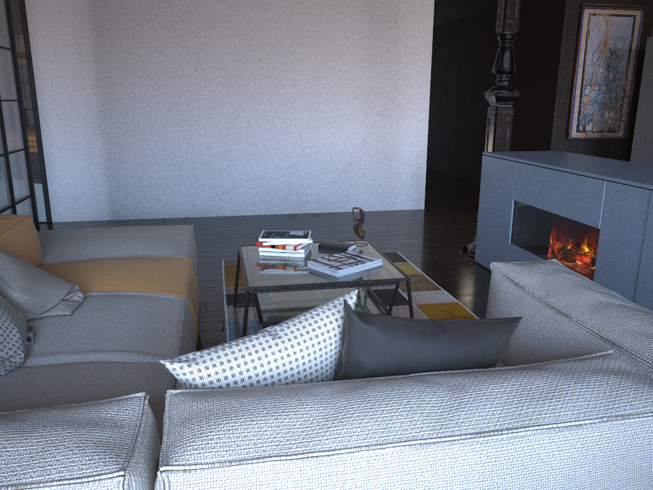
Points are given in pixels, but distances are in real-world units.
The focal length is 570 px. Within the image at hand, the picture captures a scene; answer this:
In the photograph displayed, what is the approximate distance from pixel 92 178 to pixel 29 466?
17.2ft

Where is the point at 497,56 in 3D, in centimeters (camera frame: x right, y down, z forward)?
(127, -143, 422)

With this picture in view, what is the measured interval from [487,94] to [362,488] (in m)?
3.90

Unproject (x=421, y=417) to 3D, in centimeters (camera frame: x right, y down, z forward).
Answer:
(18, 31, 104)

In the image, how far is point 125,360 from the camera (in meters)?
1.85

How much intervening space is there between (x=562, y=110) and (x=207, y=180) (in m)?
4.07

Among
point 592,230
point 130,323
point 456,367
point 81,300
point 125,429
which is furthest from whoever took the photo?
point 592,230

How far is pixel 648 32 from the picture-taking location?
6.41 m

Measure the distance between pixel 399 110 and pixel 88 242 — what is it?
3.82 metres

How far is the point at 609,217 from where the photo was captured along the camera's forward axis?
2.83 metres

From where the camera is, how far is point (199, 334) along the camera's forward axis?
9.88 ft

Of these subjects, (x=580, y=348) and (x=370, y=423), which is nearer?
(x=370, y=423)

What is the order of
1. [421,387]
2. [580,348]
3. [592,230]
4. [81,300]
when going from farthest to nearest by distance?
[592,230], [81,300], [580,348], [421,387]

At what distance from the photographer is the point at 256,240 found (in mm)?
5000

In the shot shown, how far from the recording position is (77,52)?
211 inches

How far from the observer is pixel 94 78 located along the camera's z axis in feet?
17.9

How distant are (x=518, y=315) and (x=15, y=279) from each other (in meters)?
1.74

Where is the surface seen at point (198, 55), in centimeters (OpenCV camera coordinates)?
(-126, -190, 557)

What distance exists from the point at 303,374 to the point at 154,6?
16.8 ft

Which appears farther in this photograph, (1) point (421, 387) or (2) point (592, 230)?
(2) point (592, 230)

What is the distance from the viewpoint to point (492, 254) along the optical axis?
4055mm

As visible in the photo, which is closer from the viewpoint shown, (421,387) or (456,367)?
(421,387)

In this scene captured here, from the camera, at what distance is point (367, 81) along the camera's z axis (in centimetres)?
595
